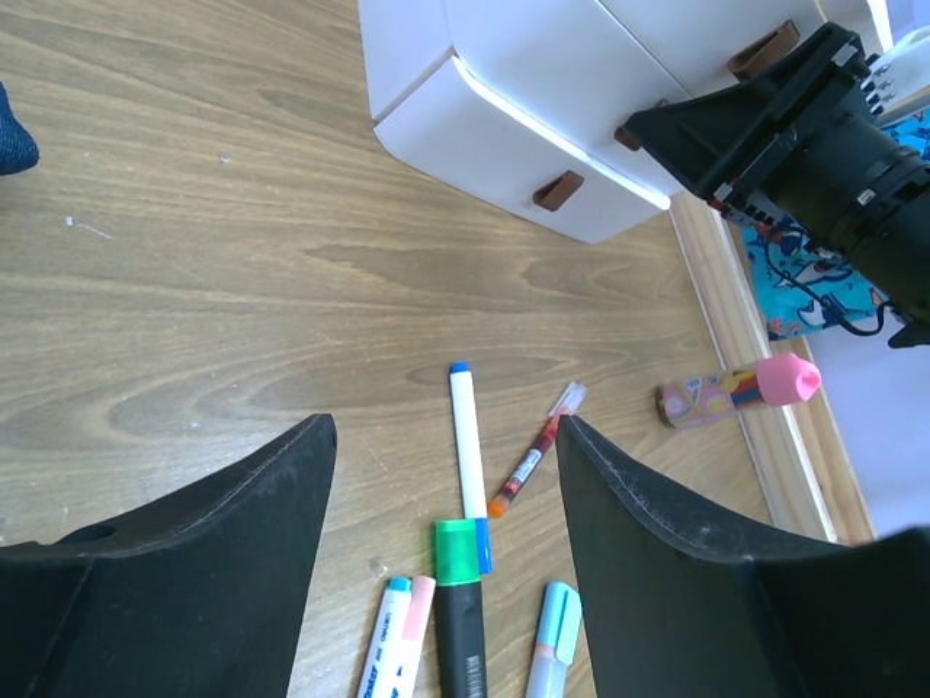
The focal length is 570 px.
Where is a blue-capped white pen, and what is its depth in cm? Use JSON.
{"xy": [560, 621], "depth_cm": 33.8}
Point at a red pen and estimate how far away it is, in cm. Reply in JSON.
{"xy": [570, 400], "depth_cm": 42.7}
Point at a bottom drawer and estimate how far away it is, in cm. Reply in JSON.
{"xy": [457, 131], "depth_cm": 35.9}
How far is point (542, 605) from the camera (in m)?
0.351
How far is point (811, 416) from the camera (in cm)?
83.0
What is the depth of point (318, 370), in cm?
28.7
